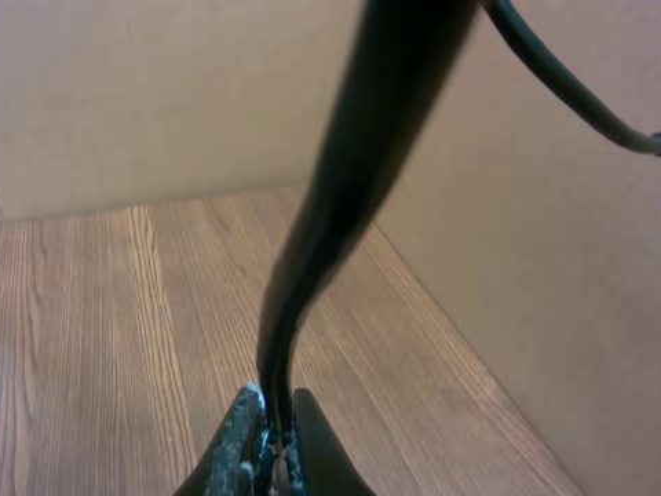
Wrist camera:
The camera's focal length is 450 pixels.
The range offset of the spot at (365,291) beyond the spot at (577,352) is 7.8 inches.
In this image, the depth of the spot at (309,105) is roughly 31.4 inches.
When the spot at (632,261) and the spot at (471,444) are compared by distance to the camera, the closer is the spot at (632,261).
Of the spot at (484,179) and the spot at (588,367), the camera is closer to the spot at (588,367).
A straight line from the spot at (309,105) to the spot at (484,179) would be 14.4 inches long.
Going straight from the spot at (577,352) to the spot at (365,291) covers 11.3 inches.
